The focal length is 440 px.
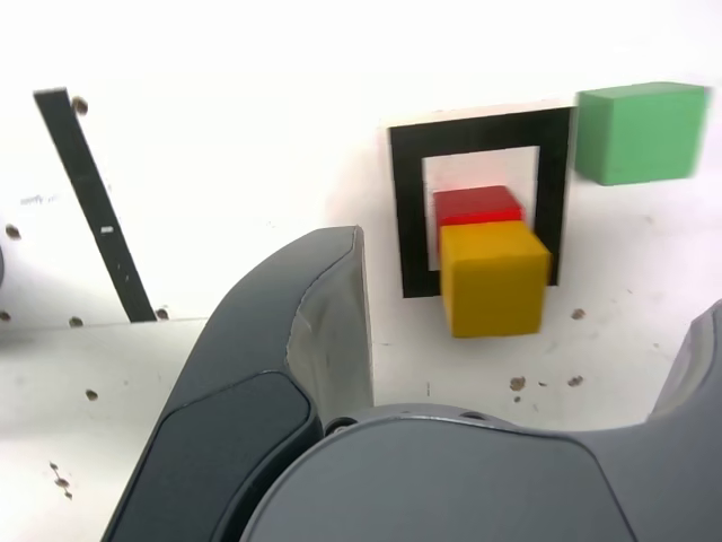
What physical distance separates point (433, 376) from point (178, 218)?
0.654 ft

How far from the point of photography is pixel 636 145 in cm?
19.7

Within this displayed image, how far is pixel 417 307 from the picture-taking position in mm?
287

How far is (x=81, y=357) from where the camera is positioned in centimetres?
32.0

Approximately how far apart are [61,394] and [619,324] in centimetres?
40.9

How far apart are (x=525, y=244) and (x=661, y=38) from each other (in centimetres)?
12.9

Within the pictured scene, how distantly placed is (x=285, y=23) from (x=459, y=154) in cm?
11.2

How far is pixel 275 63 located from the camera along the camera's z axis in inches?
8.92

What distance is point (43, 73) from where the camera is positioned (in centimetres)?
23.5

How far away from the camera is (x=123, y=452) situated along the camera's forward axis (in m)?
0.36

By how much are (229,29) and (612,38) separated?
190mm

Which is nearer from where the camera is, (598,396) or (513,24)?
(513,24)

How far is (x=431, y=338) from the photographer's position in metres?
0.30

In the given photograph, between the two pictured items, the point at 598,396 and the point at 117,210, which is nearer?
the point at 117,210

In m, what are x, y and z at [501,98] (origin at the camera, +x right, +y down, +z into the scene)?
(0.075, -0.090, 0.229)

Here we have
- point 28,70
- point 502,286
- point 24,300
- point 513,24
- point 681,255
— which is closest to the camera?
point 502,286

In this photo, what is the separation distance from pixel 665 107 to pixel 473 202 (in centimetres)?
9.0

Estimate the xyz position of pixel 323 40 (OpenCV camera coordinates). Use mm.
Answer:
(-17, -117, 221)

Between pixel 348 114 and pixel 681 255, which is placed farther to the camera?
pixel 681 255

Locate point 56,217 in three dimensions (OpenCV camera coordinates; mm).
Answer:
(-187, -34, 271)

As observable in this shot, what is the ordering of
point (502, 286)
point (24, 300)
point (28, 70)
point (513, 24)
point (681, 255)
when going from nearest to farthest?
point (502, 286), point (513, 24), point (28, 70), point (681, 255), point (24, 300)

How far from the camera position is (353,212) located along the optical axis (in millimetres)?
261

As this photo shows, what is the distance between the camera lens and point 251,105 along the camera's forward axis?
9.32 inches
